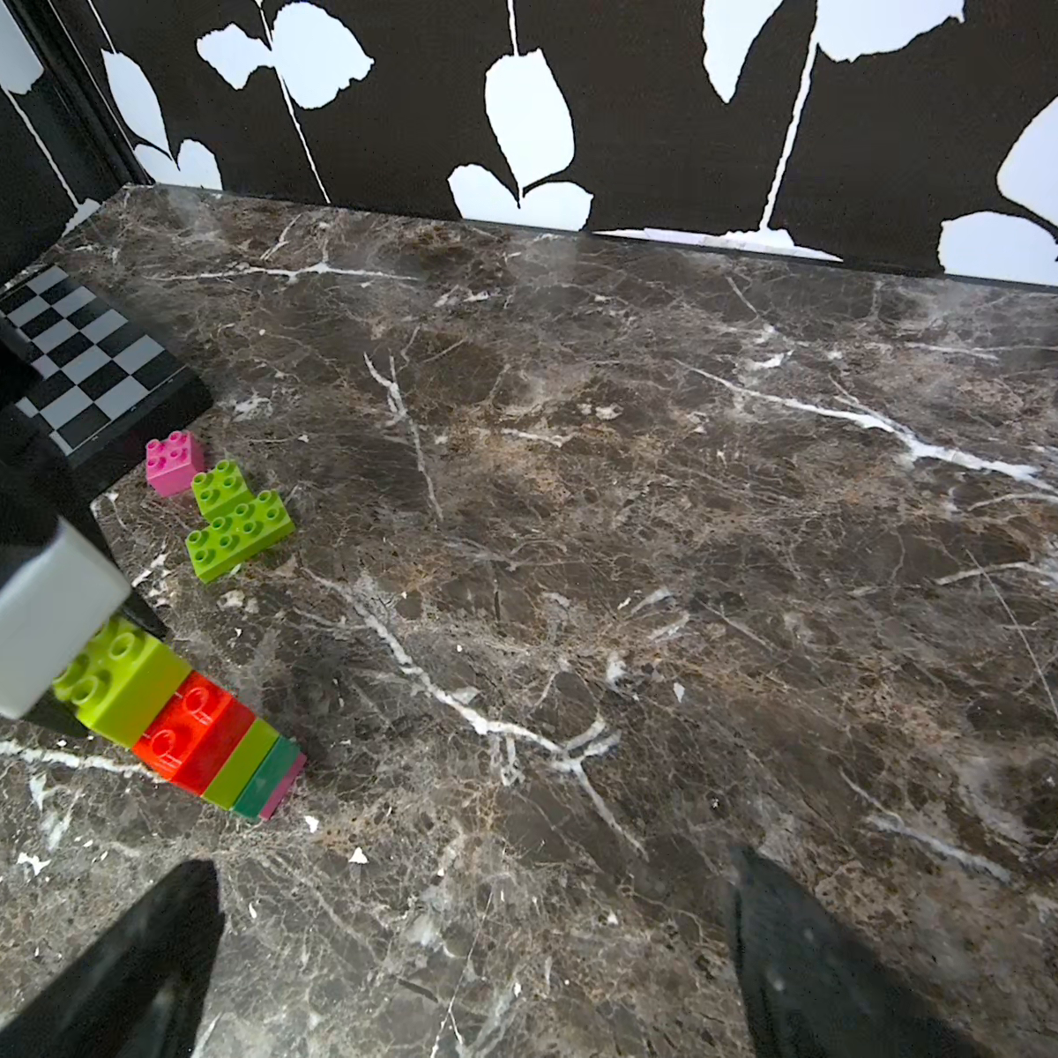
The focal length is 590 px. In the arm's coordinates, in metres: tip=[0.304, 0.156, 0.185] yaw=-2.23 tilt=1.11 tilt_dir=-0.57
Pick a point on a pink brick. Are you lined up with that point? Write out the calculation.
Pink brick: pixel (173, 461)
Spot straight below the gripper: (543, 963)
Offset right in the image ≈ -0.232 m
Offset up in the image ≈ 0.262 m
Image right, in the arm's axes = (cos(yaw), sin(yaw)) = (cos(-2.23), sin(-2.23)) = (-0.612, -0.790)
Image up, in the arm's axes = (-sin(yaw), cos(yaw)) = (0.790, -0.612)
Move = offset right · image right + offset up · image up = -0.232 · (-0.612, -0.790) + 0.262 · (0.790, -0.612) = (0.349, 0.023) m
New position = tip + move = (0.304, 0.156) + (0.349, 0.023) = (0.653, 0.179) m
Length of the move = √(0.349² + 0.023²) = 0.350 m
Lined up (within 0.02 m)? 0.350 ≥ 0.02, so no
